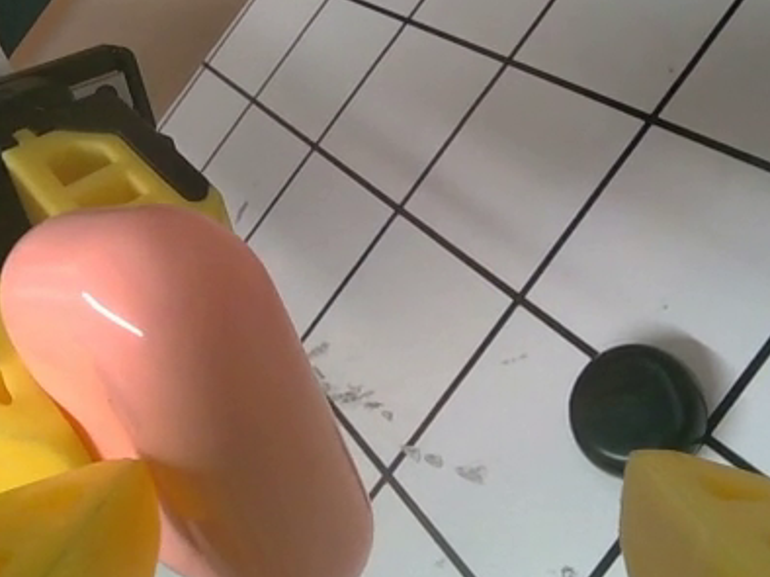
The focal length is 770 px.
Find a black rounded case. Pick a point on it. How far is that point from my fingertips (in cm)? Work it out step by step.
Where the fingertips would meet: pixel (389, 496), depth ~ 9.3 cm
Black rounded case: pixel (638, 405), depth ~ 27.8 cm
Forward = object depth - fingertip depth = 27.8 - 9.3 = 18.5 cm
Right of the fingertips ~ 9.4 cm
Down from the fingertips ~ 3.6 cm
Total distance = sqrt(forward**2 + right**2 + down**2) = sqrt(18.5**2 + 9.4**2 + 3.6**2) = 21.1 cm
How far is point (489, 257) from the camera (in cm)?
37.0
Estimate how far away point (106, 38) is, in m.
0.666
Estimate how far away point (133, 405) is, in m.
0.085
